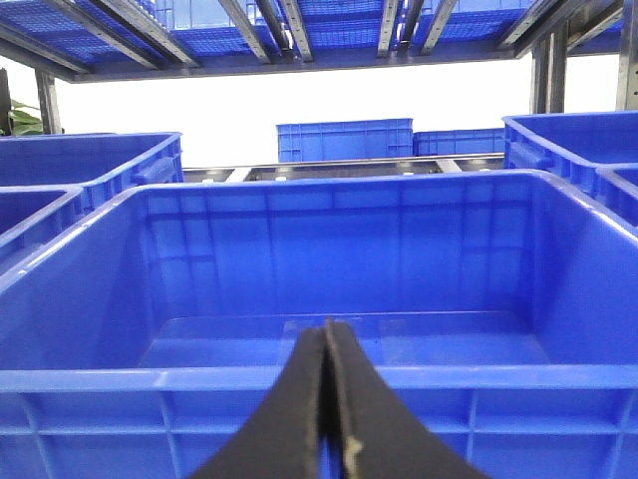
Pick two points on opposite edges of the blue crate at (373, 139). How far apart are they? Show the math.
Real size: about 42.3 cm
Edge pixels: (278, 143), (412, 137)
Size in pixels = sqrt((412 - 278)^2 + (143 - 137)^2) = 134 px
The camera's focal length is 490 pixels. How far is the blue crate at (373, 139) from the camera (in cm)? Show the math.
Distance = focal length * real size / size in pixels = 490 * 42.3 / 134 = 154.7 cm
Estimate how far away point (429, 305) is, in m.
0.546
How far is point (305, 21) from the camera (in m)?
1.739
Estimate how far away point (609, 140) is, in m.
0.796
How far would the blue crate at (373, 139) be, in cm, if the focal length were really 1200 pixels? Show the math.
Distance = focal length * real size / size in pixels = 1200 * 42.3 / 134 = 378.8 cm
